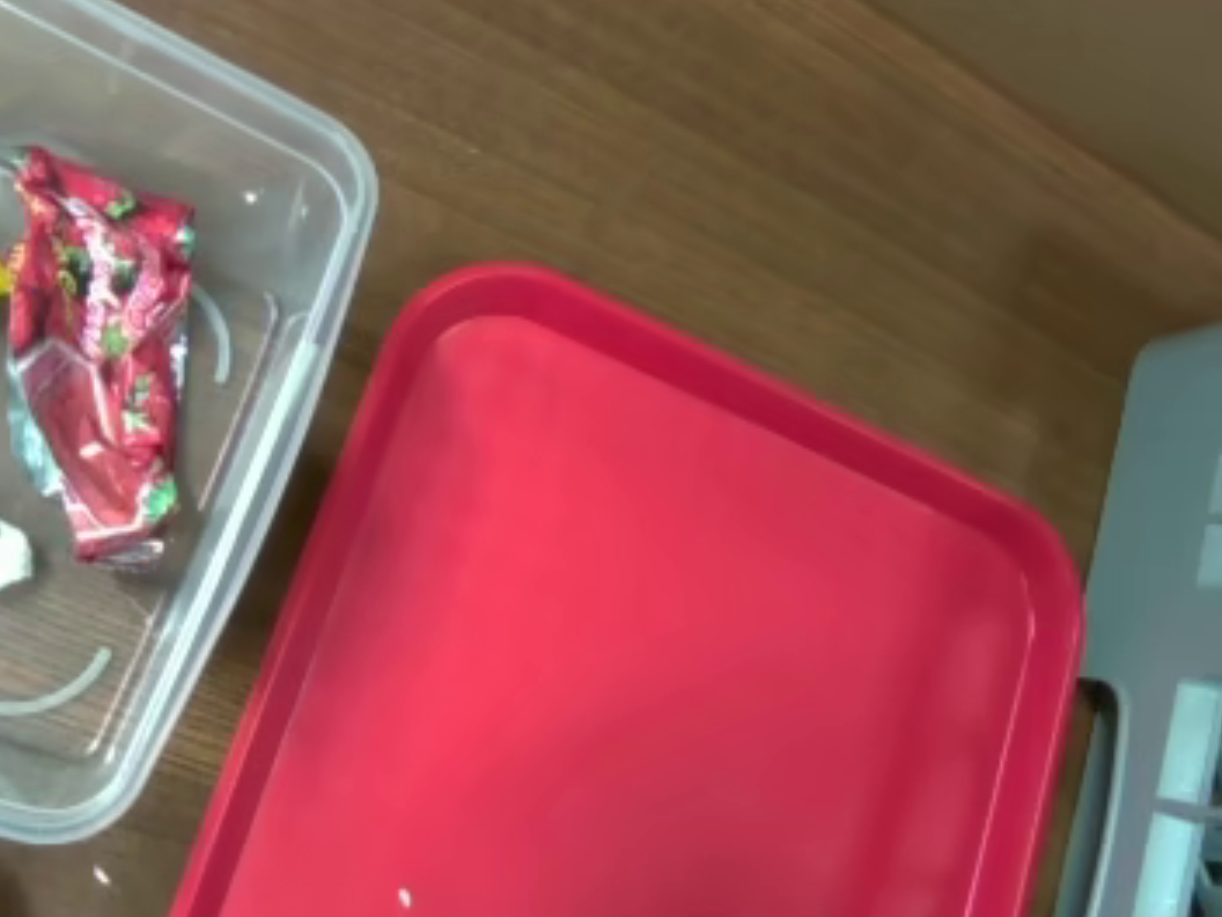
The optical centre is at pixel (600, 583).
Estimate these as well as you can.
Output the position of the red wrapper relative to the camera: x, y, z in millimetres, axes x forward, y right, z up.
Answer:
(328, -144, 70)
